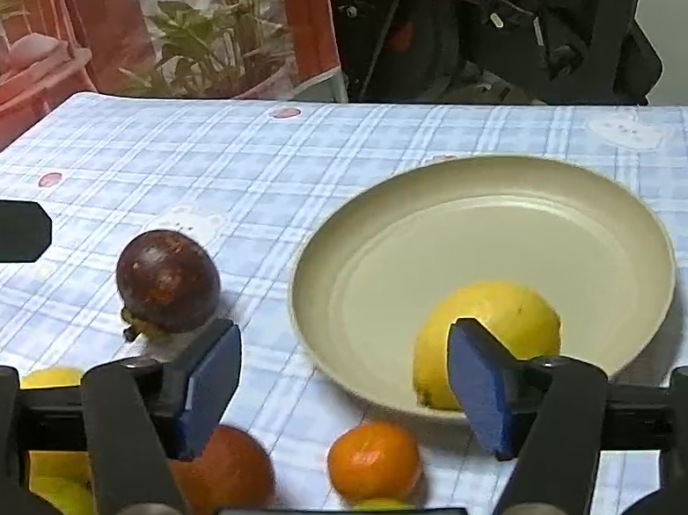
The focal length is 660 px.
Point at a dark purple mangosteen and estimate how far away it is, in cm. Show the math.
Location: (167, 283)
Endpoints: (157, 229), (179, 334)
Size in the image = sqrt((179 - 157)^2 + (334 - 229)^2) = 107 px
True size ≈ 5.6 cm
Depth = focal length * true size / size in the image = 660 * 5.6 / 107 = 34.5 cm
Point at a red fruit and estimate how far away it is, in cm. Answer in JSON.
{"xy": [231, 470], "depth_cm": 21.7}
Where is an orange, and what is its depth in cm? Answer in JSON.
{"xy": [374, 461], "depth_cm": 23.3}
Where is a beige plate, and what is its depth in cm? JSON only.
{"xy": [627, 206], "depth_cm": 33.4}
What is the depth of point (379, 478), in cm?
23.0
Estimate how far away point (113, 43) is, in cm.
106.1
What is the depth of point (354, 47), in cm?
145.2
